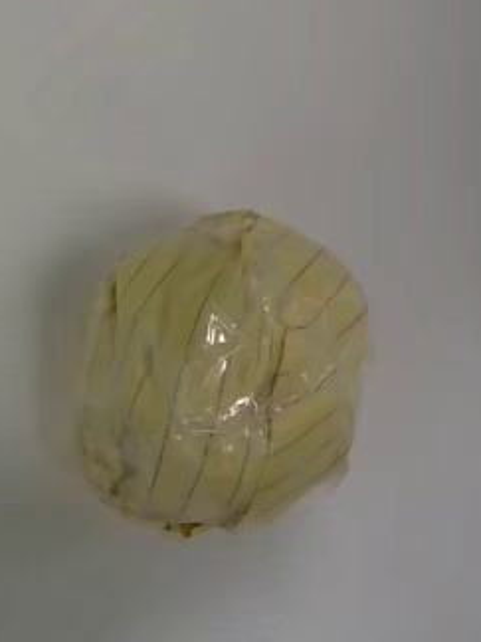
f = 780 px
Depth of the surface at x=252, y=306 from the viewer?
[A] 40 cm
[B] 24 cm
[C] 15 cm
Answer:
C
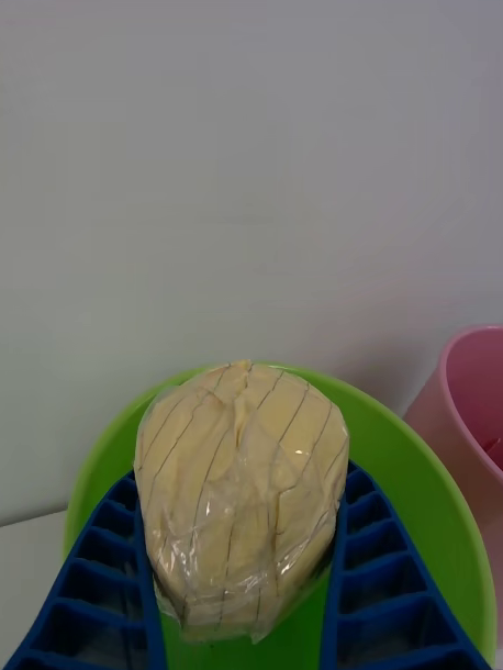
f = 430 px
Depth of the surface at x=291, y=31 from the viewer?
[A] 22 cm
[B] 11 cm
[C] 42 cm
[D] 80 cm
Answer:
A
